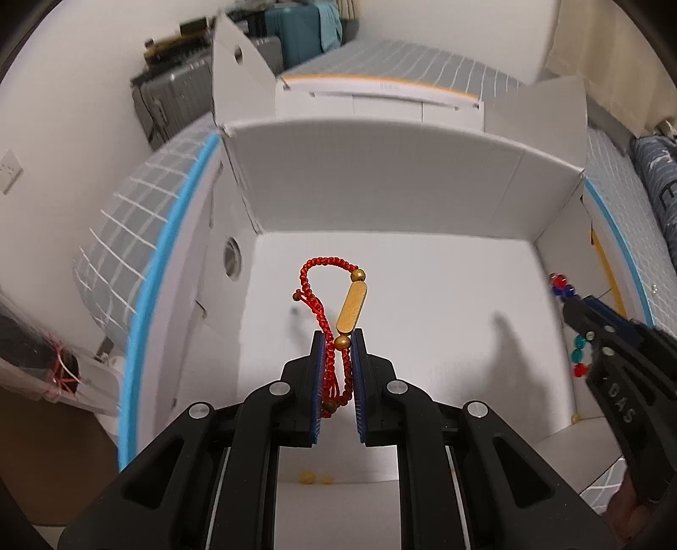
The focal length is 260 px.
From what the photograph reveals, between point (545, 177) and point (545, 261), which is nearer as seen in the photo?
point (545, 177)

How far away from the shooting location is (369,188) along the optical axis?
0.204 m

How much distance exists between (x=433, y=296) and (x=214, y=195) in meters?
0.193

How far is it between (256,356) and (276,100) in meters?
0.360

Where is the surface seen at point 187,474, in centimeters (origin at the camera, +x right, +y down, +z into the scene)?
(-3.4, 4.4, 3.9)

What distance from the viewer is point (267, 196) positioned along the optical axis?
208 millimetres

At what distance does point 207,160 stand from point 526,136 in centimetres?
36.7

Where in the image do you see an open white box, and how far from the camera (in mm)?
(381, 203), 219 mm

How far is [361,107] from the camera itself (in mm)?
332

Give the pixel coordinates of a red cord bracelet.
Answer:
[328, 296]

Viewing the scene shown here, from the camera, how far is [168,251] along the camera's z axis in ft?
0.340

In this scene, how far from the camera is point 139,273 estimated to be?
228 mm

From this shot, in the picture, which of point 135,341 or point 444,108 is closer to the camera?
point 135,341

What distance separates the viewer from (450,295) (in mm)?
220

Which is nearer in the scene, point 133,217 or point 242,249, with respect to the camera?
point 242,249

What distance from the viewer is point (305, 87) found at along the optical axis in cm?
31.7

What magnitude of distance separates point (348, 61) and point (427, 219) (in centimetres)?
79.6

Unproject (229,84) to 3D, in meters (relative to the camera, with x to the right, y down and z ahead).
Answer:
(-0.086, -0.156, 0.154)

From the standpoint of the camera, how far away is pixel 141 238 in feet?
0.816
